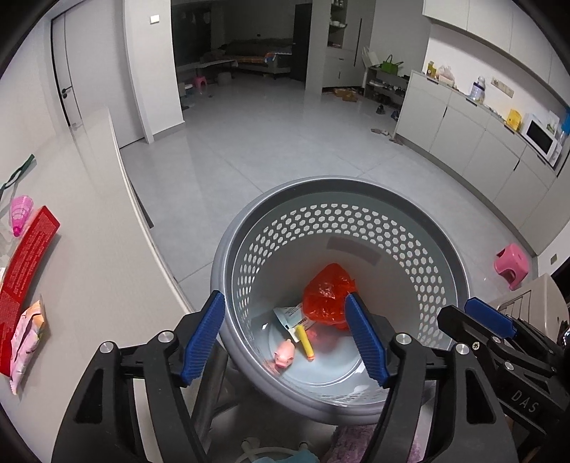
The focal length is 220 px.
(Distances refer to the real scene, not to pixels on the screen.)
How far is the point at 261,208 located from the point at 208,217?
3.404ft

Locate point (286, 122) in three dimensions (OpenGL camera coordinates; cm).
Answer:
(1.6, 118.9, -201.7)

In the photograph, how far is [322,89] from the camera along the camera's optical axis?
9.618 ft

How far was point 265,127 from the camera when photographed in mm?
1928

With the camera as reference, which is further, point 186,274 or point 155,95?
point 155,95

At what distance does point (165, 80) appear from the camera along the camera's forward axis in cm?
144.8

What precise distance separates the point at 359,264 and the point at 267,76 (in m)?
4.719

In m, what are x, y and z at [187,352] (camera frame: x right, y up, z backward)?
(-0.036, -0.042, -0.067)

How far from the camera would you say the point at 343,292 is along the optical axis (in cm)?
31.4

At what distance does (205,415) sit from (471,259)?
162.2 centimetres

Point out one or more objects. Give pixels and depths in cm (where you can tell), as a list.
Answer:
- crumpled red plastic bag [327,297]: 33.5 cm
- flat printed wrapper [290,315]: 37.4 cm
- grey perforated basket [442,263]: 21.1 cm
- yellow foam dart [306,341]: 34.8 cm
- pink packet [26,334]
- pale counter [89,270]

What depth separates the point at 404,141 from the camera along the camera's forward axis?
1926 mm

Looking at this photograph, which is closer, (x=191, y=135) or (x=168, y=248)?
(x=168, y=248)

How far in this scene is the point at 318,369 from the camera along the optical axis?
0.336 metres

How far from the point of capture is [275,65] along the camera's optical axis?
10.576ft

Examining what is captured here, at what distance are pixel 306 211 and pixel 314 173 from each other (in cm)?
128.0

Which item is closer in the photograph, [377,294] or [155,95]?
[377,294]

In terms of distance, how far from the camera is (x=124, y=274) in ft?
0.471
